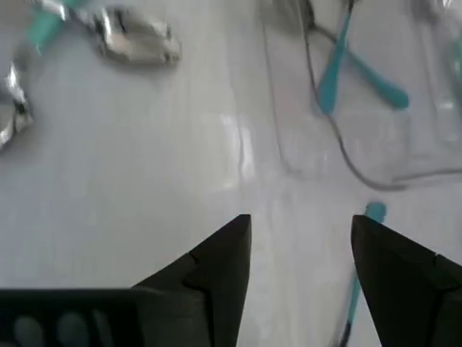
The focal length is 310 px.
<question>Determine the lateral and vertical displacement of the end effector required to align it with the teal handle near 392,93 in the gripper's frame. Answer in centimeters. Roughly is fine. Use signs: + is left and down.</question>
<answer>-11, -2</answer>
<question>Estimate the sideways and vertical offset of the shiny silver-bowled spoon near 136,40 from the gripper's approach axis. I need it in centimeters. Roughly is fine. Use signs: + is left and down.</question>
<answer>11, -7</answer>
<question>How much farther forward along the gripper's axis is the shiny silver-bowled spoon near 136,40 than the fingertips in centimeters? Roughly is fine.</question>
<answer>15</answer>
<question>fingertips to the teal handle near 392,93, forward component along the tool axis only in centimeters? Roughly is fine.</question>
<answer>23</answer>
